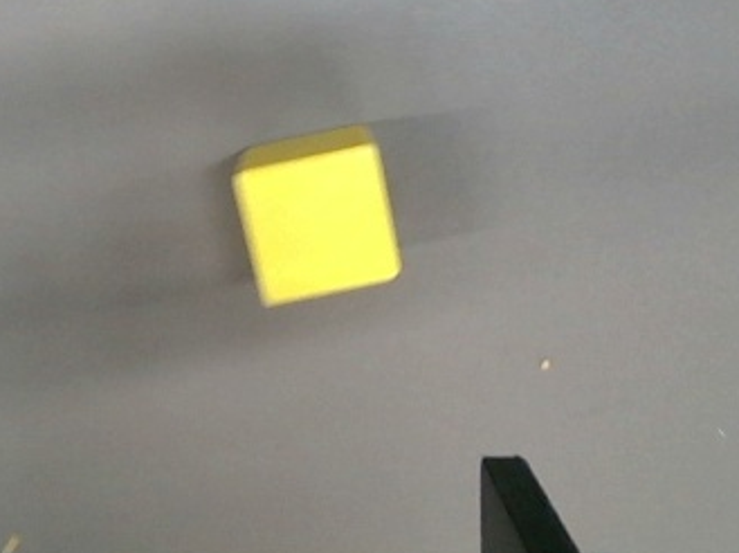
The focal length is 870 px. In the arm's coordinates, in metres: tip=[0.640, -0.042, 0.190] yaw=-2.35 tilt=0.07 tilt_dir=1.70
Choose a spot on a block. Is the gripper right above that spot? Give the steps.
Block: pixel (315, 214)
Where the gripper would land: (267, 257)
Error right in the picture ≈ 0.017 m
Error up in the picture ≈ 0.015 m
Picture right, in the arm's axes = (cos(yaw), sin(yaw)) = (cos(-2.35), sin(-2.35)) = (-0.703, -0.711)
Picture up, in the arm's axes = (-sin(yaw), cos(yaw)) = (0.711, -0.703)
Move = error right × picture right + error up × picture up = 0.017 × (-0.703, -0.711) + 0.015 × (0.711, -0.703) = (-0.001, -0.023) m
Target = tip + move = (0.640, -0.042) + (-0.001, -0.023) = (0.639, -0.065) m
Distance to move = √((-0.001)² + (-0.023)²) = 0.023 m
Lined up (within 0.02 m)? 0.023 ≥ 0.02, so no
